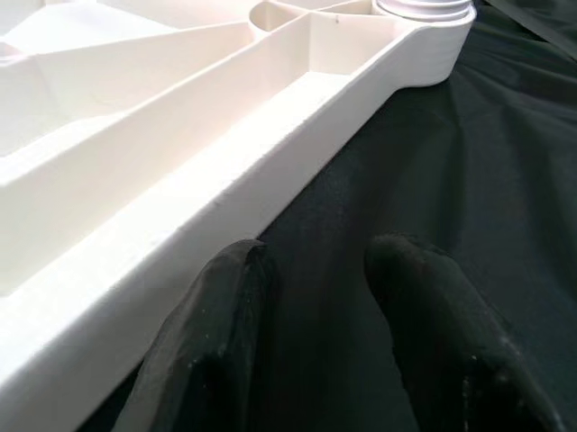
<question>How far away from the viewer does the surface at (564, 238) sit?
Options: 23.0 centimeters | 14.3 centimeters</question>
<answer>14.3 centimeters</answer>
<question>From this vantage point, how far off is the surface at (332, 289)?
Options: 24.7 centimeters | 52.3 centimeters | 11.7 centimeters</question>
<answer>11.7 centimeters</answer>
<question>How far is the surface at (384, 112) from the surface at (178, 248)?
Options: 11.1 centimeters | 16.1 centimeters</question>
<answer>16.1 centimeters</answer>
